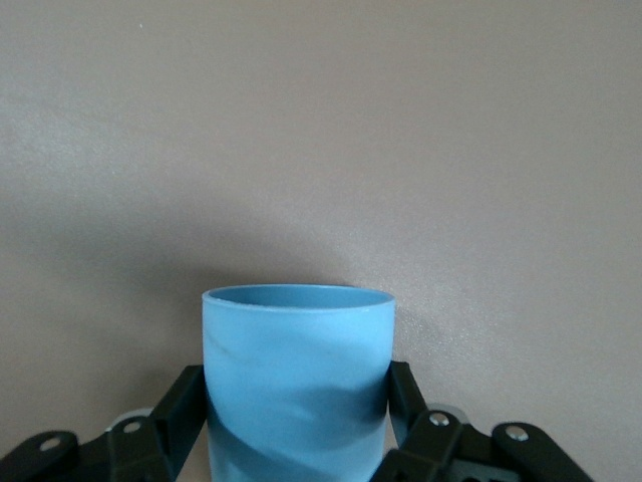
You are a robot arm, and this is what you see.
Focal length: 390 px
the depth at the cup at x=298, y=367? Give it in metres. 0.123 m
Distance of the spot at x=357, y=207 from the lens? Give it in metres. 0.200 m
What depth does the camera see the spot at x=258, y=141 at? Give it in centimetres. 20.2 cm
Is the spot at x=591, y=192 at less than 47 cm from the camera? Yes
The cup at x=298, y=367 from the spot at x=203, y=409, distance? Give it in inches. 2.2 in
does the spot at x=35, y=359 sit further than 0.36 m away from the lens No
